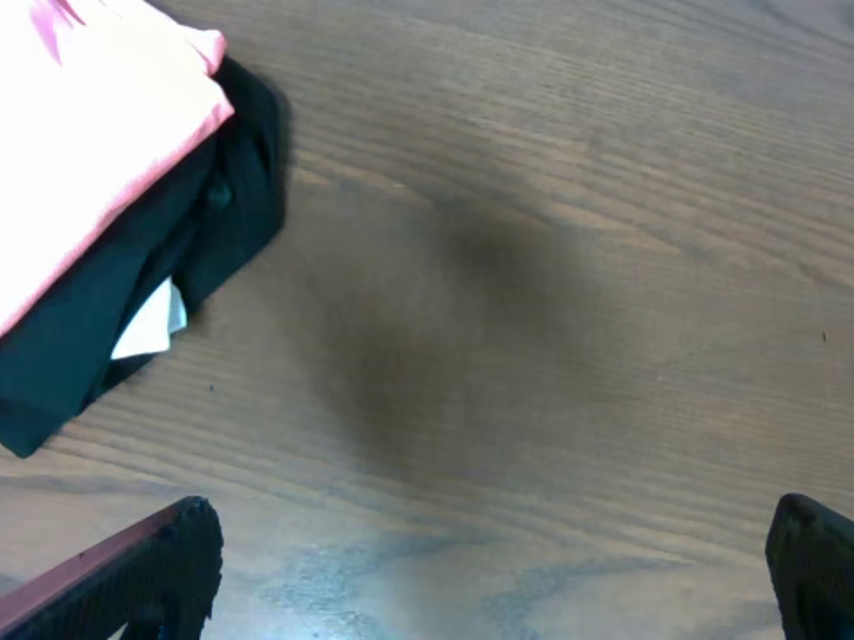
Tool tip moves 50cm along its heading. Still short of the black fabric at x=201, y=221 afterwards? No
Determine the lateral and vertical displacement of the end effector required to align it with the pink cloth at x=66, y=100 in the gripper's own frame. (in centimeters) No need to be exact. Count left and down as positive. (+16, -5)
Is the black fabric left or right of the robot hand? left
